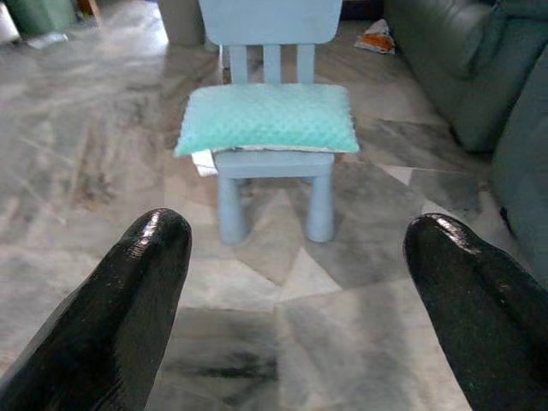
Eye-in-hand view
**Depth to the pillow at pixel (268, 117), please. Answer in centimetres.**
78.2 centimetres.

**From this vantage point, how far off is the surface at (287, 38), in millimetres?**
856 millimetres.

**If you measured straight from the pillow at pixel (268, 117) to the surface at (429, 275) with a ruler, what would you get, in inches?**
28.6 inches.

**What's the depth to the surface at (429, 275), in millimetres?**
91 millimetres.

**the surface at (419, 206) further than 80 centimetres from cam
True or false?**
True.

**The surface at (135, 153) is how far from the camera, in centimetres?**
124.8 centimetres.

